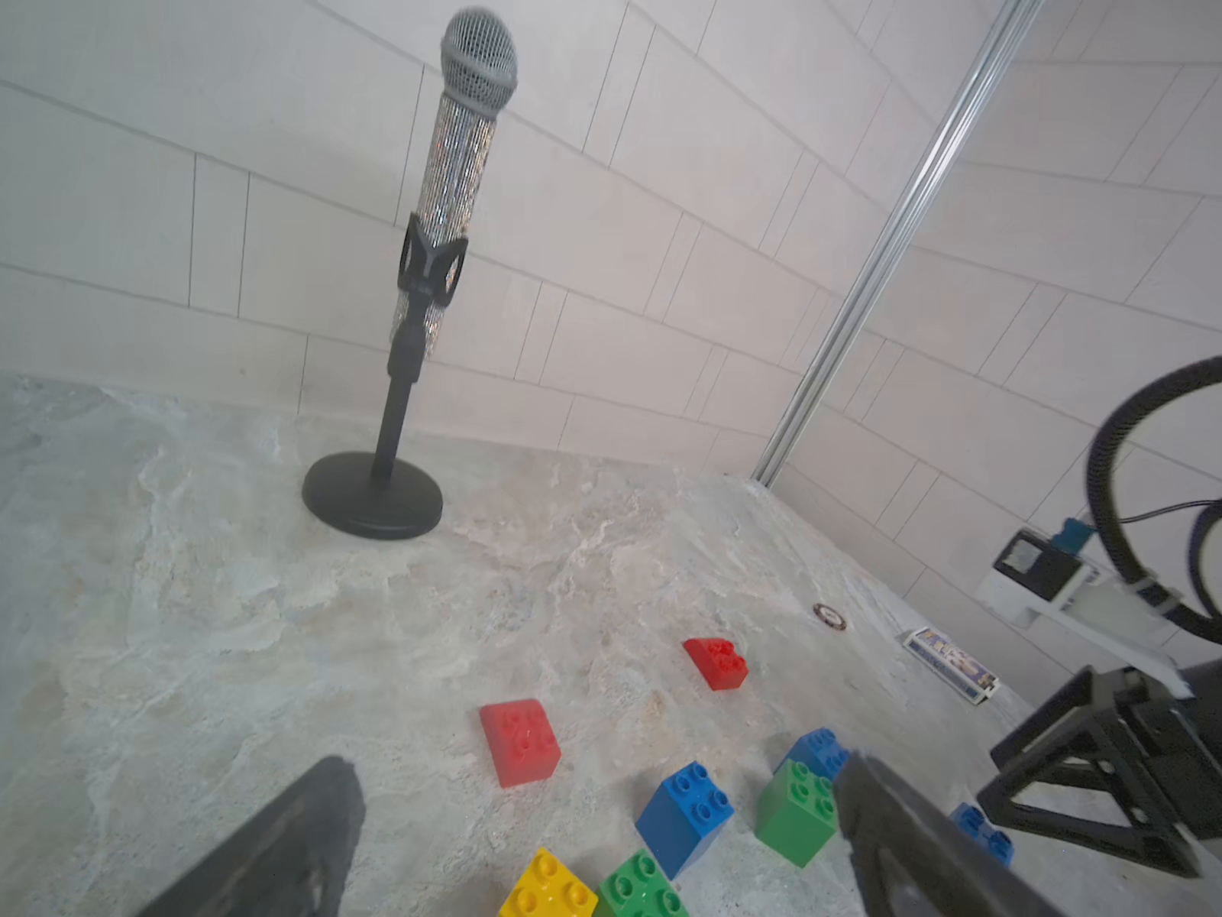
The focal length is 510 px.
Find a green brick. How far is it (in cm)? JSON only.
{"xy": [793, 813], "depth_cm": 29.1}
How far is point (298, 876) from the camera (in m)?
0.067
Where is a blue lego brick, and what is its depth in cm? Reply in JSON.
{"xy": [686, 813], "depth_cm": 26.2}
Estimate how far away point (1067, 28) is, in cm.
66.2
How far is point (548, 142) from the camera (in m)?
0.510
